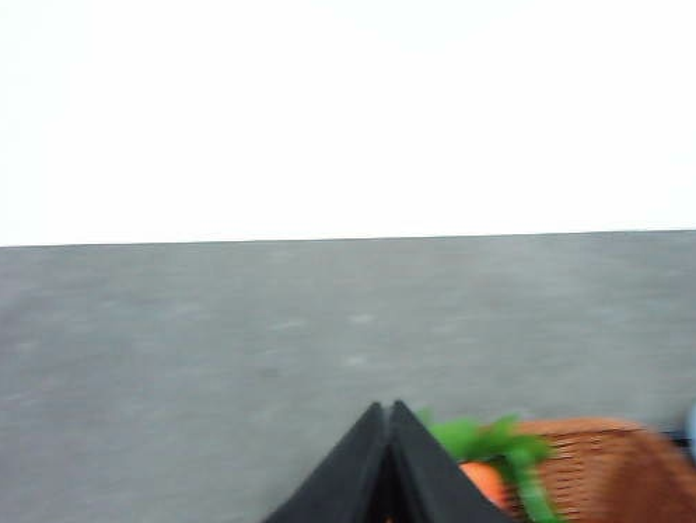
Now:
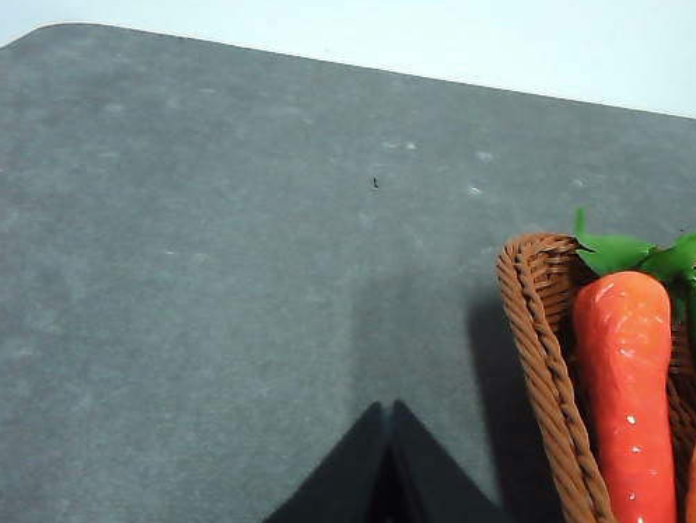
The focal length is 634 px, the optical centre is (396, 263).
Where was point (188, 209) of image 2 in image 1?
[107, 446]
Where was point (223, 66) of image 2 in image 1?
[119, 270]
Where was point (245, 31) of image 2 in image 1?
[135, 230]
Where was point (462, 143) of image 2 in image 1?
[341, 309]
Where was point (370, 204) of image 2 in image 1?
[266, 398]
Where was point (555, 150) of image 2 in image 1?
[420, 297]
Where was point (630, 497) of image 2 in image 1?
out of view
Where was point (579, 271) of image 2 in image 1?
hidden
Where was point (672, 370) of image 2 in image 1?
hidden
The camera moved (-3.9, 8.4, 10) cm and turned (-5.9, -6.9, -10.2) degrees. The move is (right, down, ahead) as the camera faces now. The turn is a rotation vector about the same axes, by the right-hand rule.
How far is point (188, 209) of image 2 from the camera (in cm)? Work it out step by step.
Match in image 1: (107, 446)
Lens distortion: small
Corrected for the turn = (107, 446) rotated by (5.9, 6.9, 10.2) degrees = (179, 327)
Disparity in y = 327 - 209 = 118 px
Pixels from centre = 327 - 263 = 64 px
Depth = (focal length × move down - pixels from centre × move ahead) / disparity = (634 × 8.4 - 64 × 10) / 118 = (5325.6 - 640) / 118 = 4685.6 / 118 = 39.7 cm
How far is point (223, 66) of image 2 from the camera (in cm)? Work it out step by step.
Match in image 1: (119, 270)
Lens distortion: small
Corrected for the turn = (119, 270) rotated by (5.9, 6.9, 10.2) degrees = (212, 165)
Disparity in y = 165 - 66 = 99 px
Pixels from centre = 165 - 263 = -98 px
Depth = (focal length × move down - pixels from centre × move ahead) / disparity = (634 × 8.4 - (-98) × 10) / 99 = (5325.6 - (-980)) / 99 = 6305.6 / 99 = 63.7 cm
